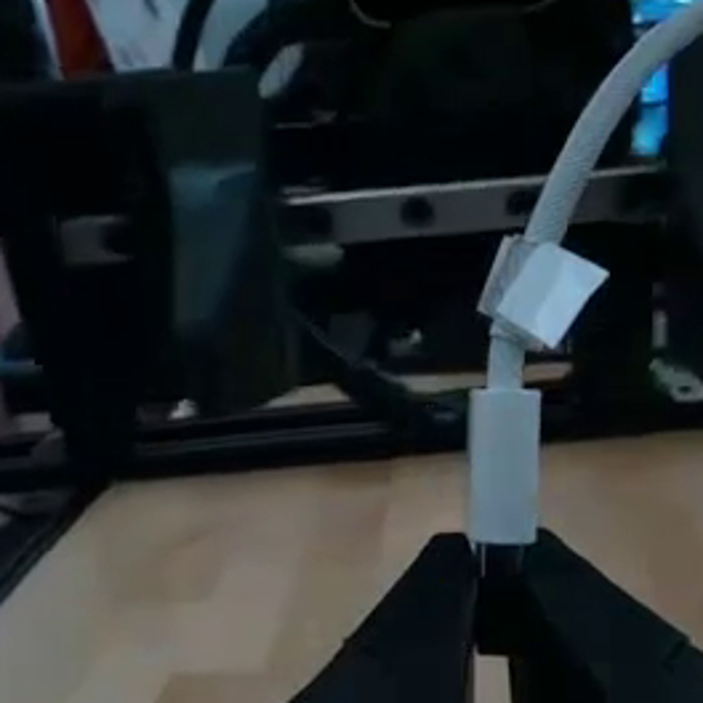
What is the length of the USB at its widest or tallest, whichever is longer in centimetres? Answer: 1.8
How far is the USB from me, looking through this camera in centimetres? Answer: 10.0
